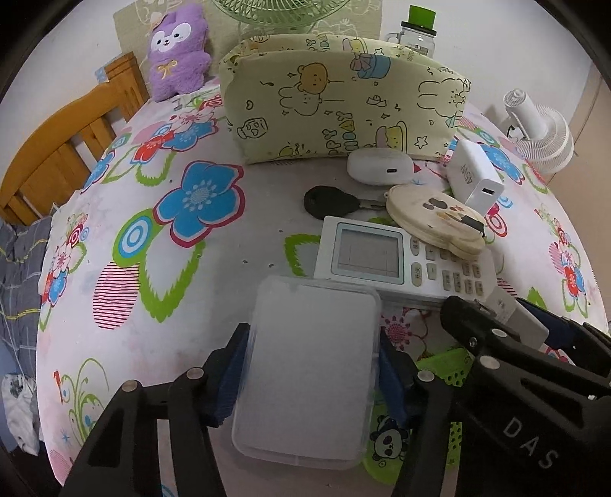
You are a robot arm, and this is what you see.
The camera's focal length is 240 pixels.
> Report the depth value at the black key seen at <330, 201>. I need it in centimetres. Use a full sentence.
Seen from the camera, the black key seen at <330, 201> lies at a depth of 16.3 centimetres.
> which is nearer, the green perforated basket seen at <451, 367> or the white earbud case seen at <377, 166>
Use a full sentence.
Looking at the green perforated basket seen at <451, 367> and the white earbud case seen at <377, 166>, what sits nearer the lens is the green perforated basket.
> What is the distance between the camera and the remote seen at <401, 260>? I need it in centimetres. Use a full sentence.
The remote seen at <401, 260> has a depth from the camera of 12.4 centimetres.
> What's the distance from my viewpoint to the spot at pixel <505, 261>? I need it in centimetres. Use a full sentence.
From where the picture was taken, the spot at pixel <505, 261> is about 14.6 centimetres away.
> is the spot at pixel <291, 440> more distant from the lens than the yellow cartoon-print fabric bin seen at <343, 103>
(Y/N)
N
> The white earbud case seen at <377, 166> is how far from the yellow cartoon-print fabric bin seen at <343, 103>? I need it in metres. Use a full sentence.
The distance of the yellow cartoon-print fabric bin seen at <343, 103> from the white earbud case seen at <377, 166> is about 0.054 metres.
